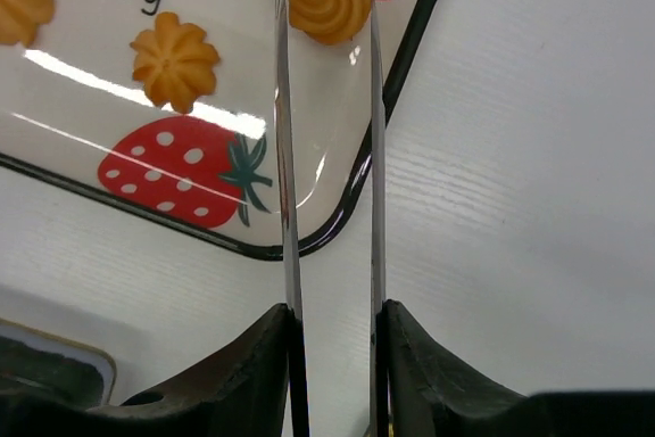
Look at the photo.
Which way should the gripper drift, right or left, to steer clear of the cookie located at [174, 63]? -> right
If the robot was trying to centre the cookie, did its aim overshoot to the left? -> no
